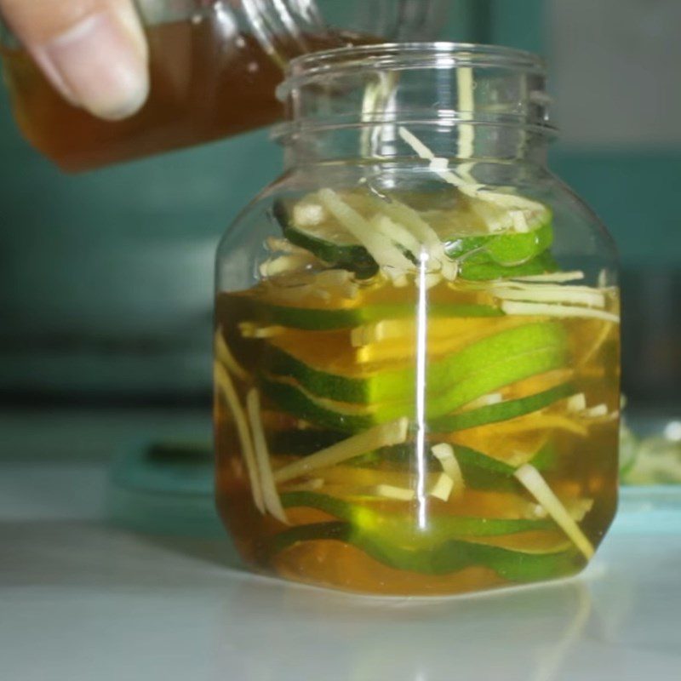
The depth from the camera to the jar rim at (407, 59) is 368 millimetres.
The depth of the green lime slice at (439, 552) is 355 millimetres.
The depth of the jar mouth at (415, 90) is 374 millimetres.
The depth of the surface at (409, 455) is 354 millimetres.
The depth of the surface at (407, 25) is 424 millimetres.
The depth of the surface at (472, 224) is 362 millimetres.
